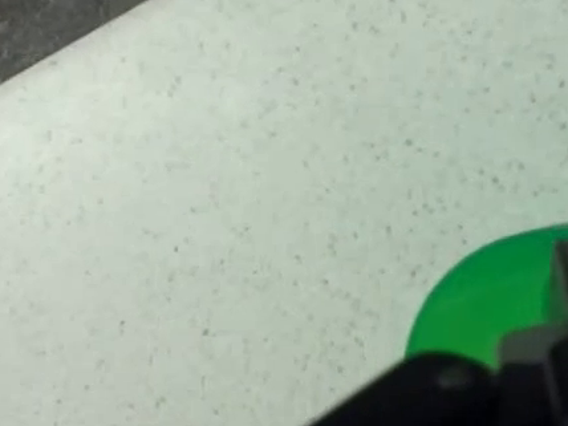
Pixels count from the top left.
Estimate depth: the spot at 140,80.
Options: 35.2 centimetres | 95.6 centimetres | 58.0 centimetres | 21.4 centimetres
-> 35.2 centimetres
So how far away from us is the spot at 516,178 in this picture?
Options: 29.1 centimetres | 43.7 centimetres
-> 29.1 centimetres
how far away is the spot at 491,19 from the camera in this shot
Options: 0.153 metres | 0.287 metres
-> 0.287 metres
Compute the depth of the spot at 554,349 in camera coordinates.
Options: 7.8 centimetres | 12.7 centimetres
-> 12.7 centimetres
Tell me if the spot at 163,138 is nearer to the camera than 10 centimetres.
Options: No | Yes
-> No
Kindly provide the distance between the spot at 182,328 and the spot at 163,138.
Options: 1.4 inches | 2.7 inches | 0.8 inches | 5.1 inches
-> 2.7 inches
